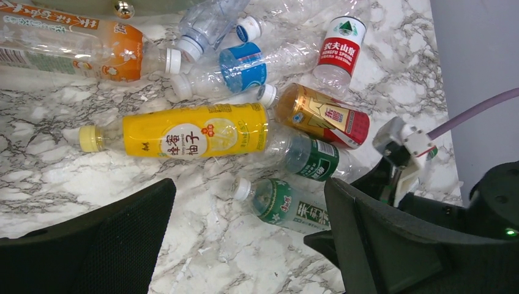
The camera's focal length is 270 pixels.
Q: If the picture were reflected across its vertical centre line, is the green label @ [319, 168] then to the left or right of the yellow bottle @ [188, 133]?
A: left
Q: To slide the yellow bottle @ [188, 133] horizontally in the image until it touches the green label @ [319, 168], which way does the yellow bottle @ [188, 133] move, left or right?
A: right
